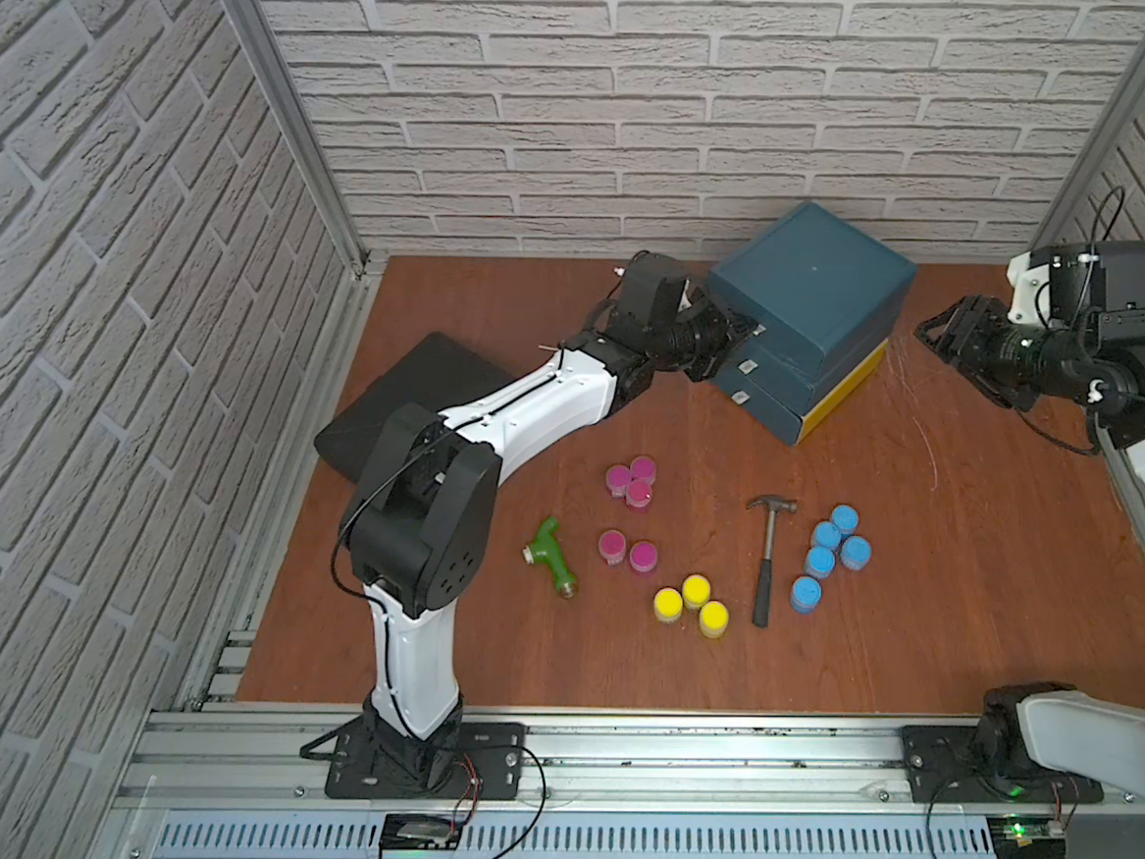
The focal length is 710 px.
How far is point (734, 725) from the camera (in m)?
0.792
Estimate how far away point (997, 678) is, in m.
0.818
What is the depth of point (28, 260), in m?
0.609
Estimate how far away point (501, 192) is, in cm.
116.6
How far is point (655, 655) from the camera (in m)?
0.833
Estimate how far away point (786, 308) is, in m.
0.868
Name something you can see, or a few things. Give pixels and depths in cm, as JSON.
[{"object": "green toy drill", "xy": [546, 550], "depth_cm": 88.8}, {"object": "steel claw hammer", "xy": [772, 504], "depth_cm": 93.4}, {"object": "black tool case", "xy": [395, 385], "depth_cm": 101.3}]
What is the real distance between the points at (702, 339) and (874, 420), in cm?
37.7
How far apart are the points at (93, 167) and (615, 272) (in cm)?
50.9
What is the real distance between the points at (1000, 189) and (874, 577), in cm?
66.6
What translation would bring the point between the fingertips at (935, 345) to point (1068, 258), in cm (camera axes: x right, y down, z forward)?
2.7, -7.0, -19.2
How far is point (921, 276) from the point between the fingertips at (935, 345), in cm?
22.0
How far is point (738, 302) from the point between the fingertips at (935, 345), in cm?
24.2
